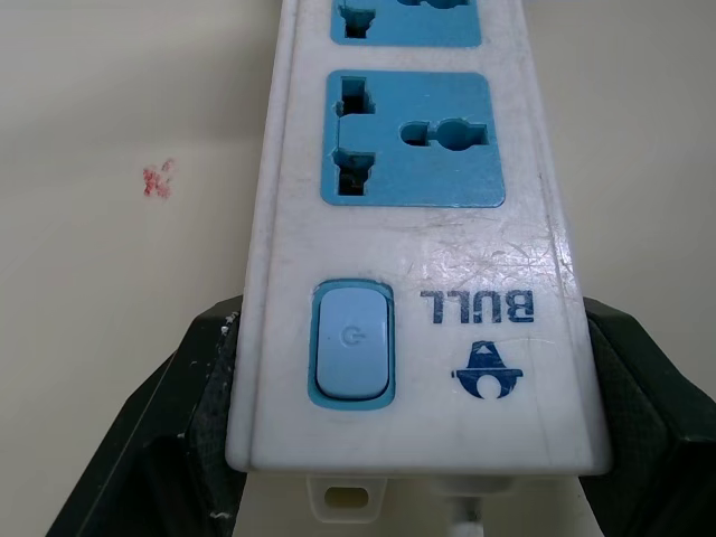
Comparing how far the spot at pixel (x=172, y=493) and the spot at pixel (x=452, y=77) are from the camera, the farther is the spot at pixel (x=452, y=77).
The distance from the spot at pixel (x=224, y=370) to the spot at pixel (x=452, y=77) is 0.07 m.
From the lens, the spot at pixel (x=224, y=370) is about 0.07 m away.
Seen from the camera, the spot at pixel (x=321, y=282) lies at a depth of 0.07 m.
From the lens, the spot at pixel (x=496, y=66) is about 0.09 m away.
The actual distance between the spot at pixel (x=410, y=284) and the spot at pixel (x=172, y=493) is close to 0.05 m.
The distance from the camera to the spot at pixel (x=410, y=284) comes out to 0.07 m.
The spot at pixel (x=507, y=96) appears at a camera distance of 0.09 m.
